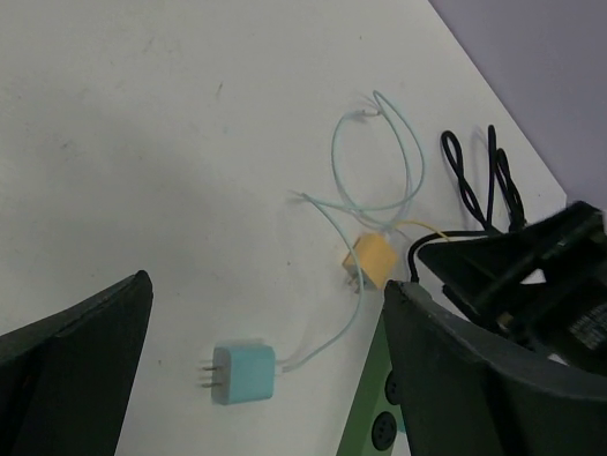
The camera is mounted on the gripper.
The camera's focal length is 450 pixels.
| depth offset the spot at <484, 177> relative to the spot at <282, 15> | 24.6 cm |
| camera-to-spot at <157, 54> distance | 33.7 cm |
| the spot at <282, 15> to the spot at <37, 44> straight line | 22.4 cm |
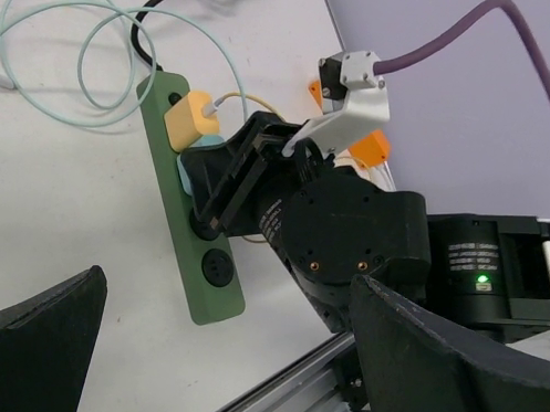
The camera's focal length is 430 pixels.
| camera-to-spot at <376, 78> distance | 27.9 cm |
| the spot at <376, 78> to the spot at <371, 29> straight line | 60.3 cm |
